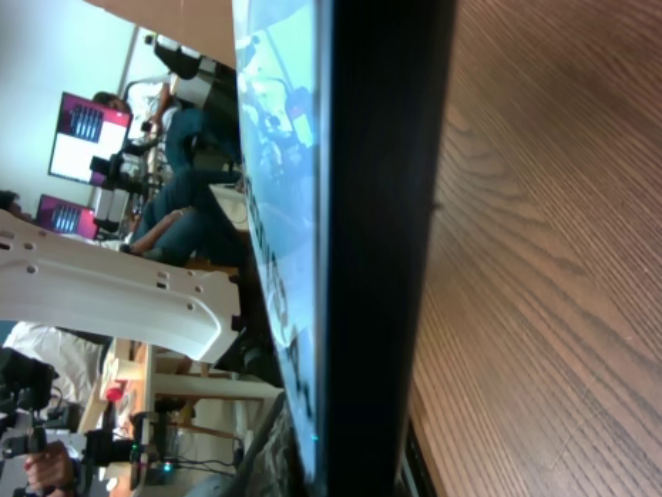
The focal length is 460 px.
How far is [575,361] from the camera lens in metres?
0.30

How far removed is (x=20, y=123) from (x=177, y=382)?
8.212ft

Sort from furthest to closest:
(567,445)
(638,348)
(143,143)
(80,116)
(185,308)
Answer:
(143,143)
(80,116)
(185,308)
(567,445)
(638,348)

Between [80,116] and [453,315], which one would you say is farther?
[80,116]

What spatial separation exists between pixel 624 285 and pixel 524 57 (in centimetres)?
21.9

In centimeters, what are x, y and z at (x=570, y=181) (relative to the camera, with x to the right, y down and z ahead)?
(17.3, -4.8, 33.3)

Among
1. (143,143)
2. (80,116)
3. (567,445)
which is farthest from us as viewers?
(143,143)

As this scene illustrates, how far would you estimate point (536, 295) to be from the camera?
33.6cm

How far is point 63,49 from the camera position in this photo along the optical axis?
3.21m

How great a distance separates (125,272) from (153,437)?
3.799ft

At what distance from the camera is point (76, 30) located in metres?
3.20

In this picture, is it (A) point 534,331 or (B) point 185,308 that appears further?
(B) point 185,308

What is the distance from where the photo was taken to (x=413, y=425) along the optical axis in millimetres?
411

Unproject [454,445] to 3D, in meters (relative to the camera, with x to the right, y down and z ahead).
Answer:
(0.099, 0.156, 0.366)

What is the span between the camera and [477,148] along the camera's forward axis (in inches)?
16.57

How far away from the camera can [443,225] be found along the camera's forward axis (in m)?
0.44

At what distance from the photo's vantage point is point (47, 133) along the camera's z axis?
10.911 ft

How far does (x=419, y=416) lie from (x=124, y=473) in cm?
125.2

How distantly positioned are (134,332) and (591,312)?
1.081ft

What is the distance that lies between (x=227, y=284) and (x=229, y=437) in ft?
8.58

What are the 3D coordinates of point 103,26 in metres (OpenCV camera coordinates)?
(-1.606, -1.567, 3.233)

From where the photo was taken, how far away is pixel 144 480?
4.174ft

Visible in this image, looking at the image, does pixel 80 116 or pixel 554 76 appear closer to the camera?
pixel 554 76
